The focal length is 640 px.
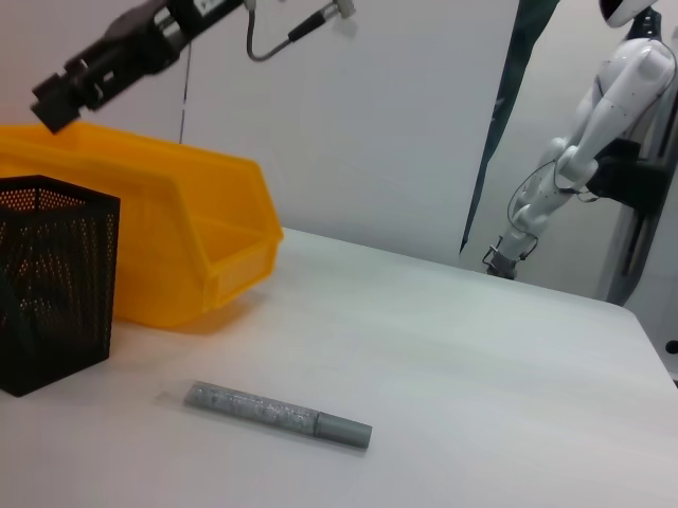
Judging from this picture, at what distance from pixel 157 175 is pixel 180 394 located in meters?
0.147

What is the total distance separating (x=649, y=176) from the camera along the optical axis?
1881 mm

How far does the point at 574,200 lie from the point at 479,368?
2.015 meters

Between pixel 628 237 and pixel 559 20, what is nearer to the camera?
pixel 628 237

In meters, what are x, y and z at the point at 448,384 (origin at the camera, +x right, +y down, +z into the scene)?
(0.087, 0.096, 0.482)

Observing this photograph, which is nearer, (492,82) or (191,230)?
(191,230)

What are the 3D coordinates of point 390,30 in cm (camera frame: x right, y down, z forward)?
(7.3, -28.5, 81.4)

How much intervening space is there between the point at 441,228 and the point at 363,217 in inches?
4.14

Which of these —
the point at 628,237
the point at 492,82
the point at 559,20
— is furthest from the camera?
the point at 559,20

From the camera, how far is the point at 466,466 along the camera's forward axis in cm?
38.1

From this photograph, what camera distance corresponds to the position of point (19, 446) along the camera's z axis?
12.99 inches

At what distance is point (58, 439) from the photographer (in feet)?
1.120

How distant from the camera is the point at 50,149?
46.2 centimetres

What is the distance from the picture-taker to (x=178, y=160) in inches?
22.67

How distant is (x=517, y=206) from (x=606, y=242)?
57.5 cm

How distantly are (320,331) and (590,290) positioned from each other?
213.2 centimetres

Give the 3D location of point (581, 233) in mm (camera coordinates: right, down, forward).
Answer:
(915, -86, 2389)

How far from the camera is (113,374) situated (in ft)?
1.363

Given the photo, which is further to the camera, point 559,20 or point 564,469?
point 559,20

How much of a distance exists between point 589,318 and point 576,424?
0.266 metres

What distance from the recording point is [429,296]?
67.2cm

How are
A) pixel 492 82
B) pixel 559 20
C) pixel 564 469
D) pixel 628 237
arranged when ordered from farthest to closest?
pixel 559 20 → pixel 628 237 → pixel 492 82 → pixel 564 469

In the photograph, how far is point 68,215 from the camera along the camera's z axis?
1.199ft
